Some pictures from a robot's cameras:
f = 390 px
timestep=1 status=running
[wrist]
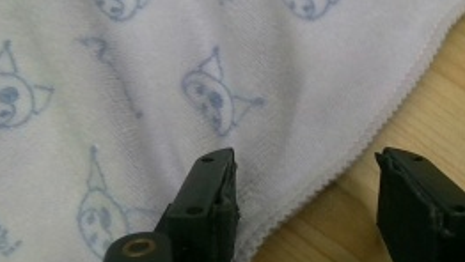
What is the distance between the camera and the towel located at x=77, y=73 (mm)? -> 140 mm
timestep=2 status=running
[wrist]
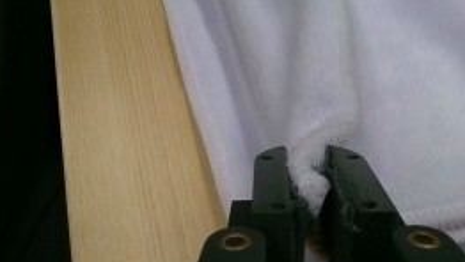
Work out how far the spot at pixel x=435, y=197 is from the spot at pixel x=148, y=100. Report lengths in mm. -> 130 mm
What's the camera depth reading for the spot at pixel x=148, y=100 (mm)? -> 185 mm
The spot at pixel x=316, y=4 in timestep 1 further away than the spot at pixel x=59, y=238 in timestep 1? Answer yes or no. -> Yes
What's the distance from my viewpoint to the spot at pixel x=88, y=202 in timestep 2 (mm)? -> 160 mm
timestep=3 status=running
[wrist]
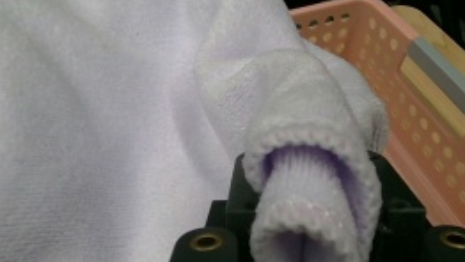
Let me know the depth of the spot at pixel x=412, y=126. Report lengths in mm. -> 296 mm
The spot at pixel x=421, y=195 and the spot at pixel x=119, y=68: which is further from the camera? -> The spot at pixel x=421, y=195
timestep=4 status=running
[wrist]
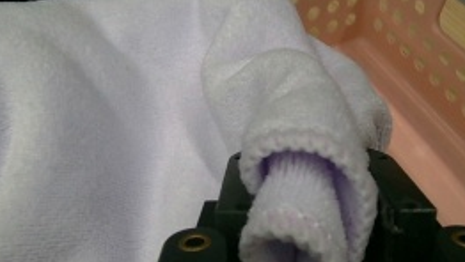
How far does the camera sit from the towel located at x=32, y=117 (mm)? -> 123 mm
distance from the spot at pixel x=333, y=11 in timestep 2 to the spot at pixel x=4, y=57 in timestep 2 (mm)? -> 223 mm
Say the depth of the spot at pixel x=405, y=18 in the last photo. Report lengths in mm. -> 236 mm
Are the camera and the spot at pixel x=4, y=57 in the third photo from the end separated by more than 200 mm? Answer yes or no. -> Yes
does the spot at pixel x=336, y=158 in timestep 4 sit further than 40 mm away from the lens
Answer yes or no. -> Yes
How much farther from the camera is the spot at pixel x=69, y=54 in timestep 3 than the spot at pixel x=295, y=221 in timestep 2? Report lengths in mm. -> 68 mm
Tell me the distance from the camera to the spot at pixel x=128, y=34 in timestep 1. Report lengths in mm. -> 148 mm
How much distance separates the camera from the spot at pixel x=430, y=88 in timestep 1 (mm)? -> 137 mm
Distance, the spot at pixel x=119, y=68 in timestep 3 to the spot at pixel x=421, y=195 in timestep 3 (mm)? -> 241 mm
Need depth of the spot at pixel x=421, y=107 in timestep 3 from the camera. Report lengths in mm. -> 283 mm
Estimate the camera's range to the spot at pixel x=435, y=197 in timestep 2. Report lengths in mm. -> 137 mm
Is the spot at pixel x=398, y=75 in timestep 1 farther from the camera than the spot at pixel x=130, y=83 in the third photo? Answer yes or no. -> No
